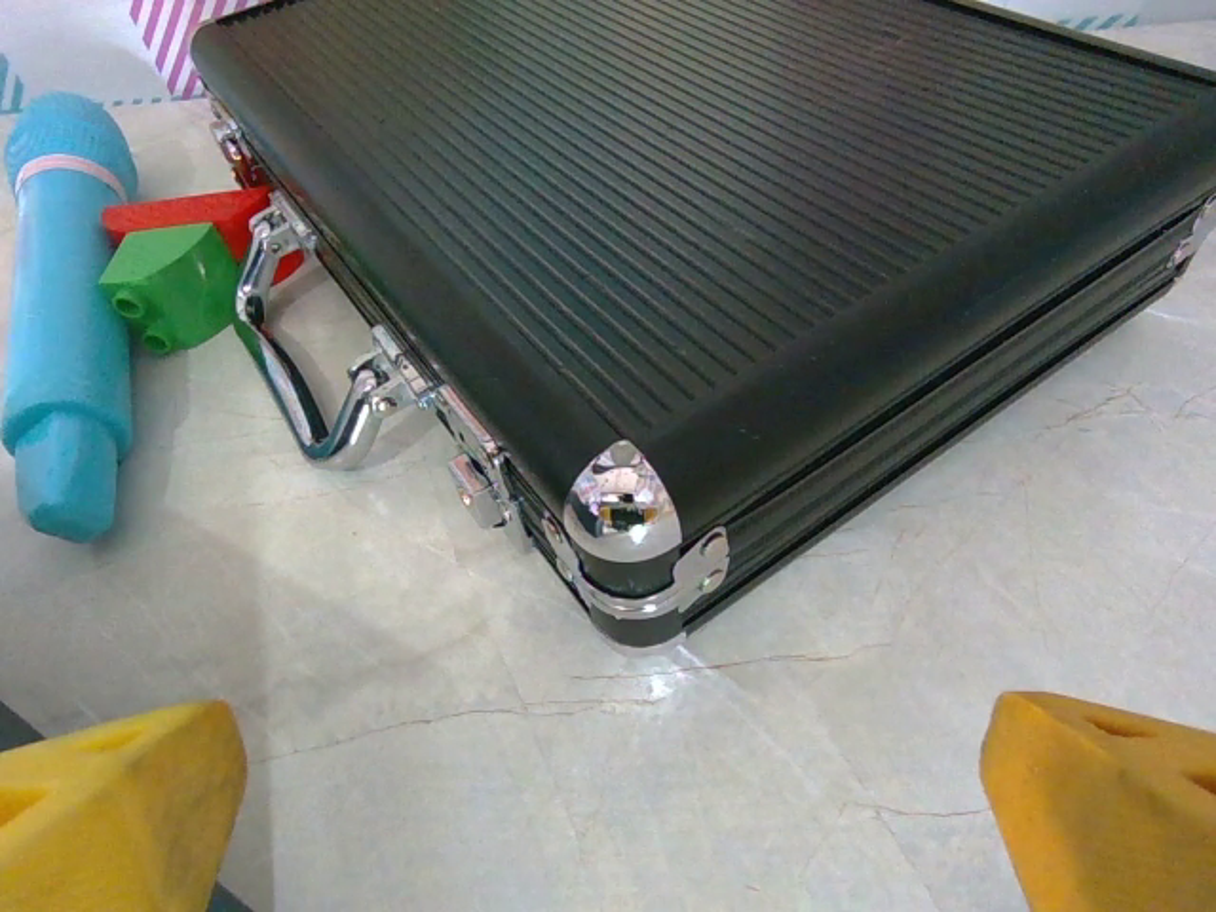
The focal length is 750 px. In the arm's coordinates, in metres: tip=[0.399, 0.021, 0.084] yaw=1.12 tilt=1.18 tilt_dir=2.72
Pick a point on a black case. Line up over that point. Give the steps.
Black case: at (721, 247)
Going straight down, the gripper lands at: (641, 875)
Gap right in the picture ≈ 0.025 m
Gap up in the picture ≈ 0.104 m
Picture right, in the arm's axes = (cos(yaw), sin(yaw)) = (cos(1.12), sin(1.12)) = (0.436, 0.900)
Picture up, in the arm's axes = (-sin(yaw), cos(yaw)) = (-0.900, 0.436)
Move = gap right × picture right + gap up × picture up = 0.025 × (0.436, 0.900) + 0.104 × (-0.900, 0.436) = (-0.083, 0.068) m
Goal = tip + move = (0.399, 0.021) + (-0.083, 0.068) = (0.316, 0.089) m
Length of the move = √((-0.083)² + 0.068²) = 0.107 m
Lined up already (within 0.02 m)? 0.107 ≥ 0.02, so no
